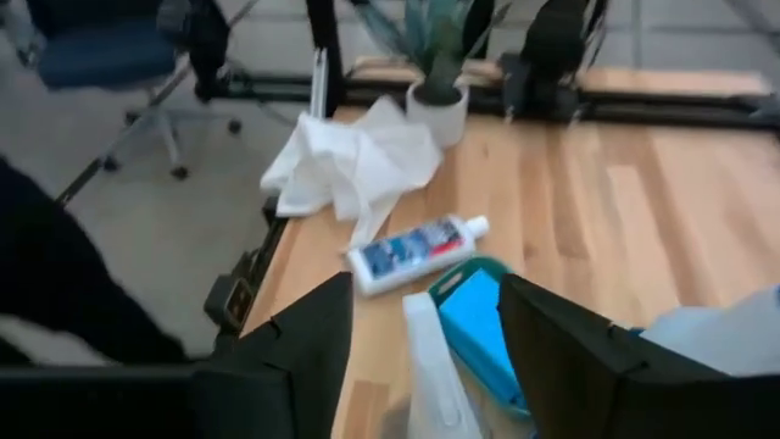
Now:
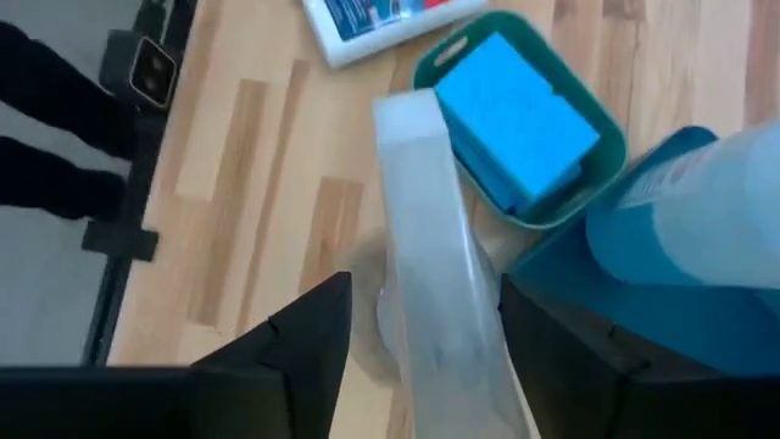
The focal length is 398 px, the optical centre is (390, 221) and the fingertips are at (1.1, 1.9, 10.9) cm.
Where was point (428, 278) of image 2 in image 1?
[435, 376]
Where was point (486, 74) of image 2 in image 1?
[476, 297]
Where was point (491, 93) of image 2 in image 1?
[481, 309]
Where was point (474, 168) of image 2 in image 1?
[475, 367]
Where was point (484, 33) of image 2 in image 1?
[472, 270]
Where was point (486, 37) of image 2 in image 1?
[474, 272]
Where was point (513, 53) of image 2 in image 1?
[493, 281]
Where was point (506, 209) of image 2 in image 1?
[508, 399]
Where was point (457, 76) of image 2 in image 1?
[455, 298]
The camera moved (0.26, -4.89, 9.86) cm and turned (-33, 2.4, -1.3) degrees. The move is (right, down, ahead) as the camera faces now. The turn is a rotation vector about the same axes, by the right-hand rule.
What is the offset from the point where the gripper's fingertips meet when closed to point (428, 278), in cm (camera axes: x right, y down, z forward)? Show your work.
Match in image 1: (435, 376)
Lens distortion: small
Without the rotation = (435, 376) rotated by (33, -2.4, 1.3) degrees = (415, 139)
Parallax in y = 139 - 278 = -139 px
Pixels from centre = 139 - 221 = -82 px
Depth = (focal length · move down - pixels from centre · move ahead) / parallax = (398 · (-4.89) - (-82) · 9.86) / (-139) = (-1946.22 - (-808.52)) / (-139) = -1137.7 / (-139) = 8.2 cm
Right of the camera = (x - centre x) · depth / focal length = (428 - 390) · 8.2 / 398 = 0.8 cm
Down from the camera = (y - centre y) · depth / focal length = (278 - 221) · 8.2 / 398 = 1.2 cm
Offset = (right, down, depth) - fingertips = (0.8, 1.2, 8.2) - (1.1, 1.9, 10.9) = (-0.3, -0.7, -2.7) cm
Between the fingers? maybe
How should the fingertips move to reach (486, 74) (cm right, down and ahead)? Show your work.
Match in image 1: (476, 297)
Lens distortion: small
Without the rotation = (476, 297) rotated by (33, -2.4, 1.3) degrees = (464, 61)
Parallax in x = 464 - 486 = -22 px
Pixels from centre = 464 - 390 = 74 px
Depth = (focal length · move right - pixels from centre · move ahead) / parallax = (398 · 0.26 - 74 · 9.86) / (-22) = (103.48 - 729.64) / (-22) = -626.16 / (-22) = 28.5 cm
Right of the camera = (x - centre x) · depth / focal length = (486 - 390) · 28.5 / 398 = 6.9 cm
Down from the camera = (y - centre y) · depth / focal length = (74 - 221) · 28.5 / 398 = -10.5 cm
Offset = (right, down, depth) - fingertips = (6.9, -10.5, 28.5) - (1.1, 1.9, 10.9) = (5.8, -12.4, 17.6) cm
Between the fingers? no
